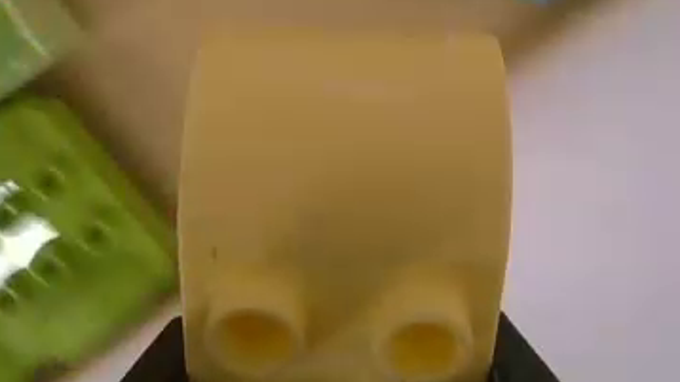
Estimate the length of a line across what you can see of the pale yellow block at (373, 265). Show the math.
Real span ≈ 3.4 cm
Endpoints: (181, 260), (505, 269)
Apparent span = √((505 - 181)² + (269 - 260)²) = 324 px
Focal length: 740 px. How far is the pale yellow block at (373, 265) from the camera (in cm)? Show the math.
Depth = focal length × real span / apparent span = 740 × 3.4 / 324 = 7.8 cm
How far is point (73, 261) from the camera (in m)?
0.176
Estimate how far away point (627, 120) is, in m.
0.168
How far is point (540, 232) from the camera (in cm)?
17.8
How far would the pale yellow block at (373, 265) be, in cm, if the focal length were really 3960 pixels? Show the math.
Depth = focal length × real span / apparent span = 3960 × 3.4 / 324 = 41.6 cm
